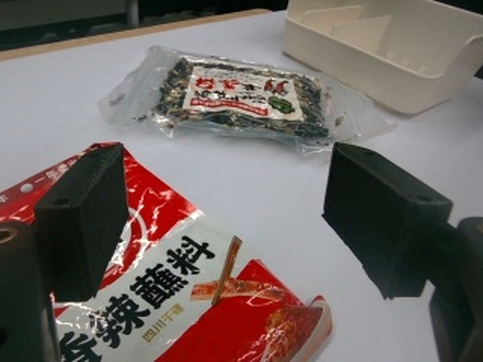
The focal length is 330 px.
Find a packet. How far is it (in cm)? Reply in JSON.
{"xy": [225, 95], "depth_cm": 34.0}
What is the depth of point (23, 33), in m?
1.611
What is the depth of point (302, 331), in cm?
16.4
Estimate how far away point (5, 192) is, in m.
0.223
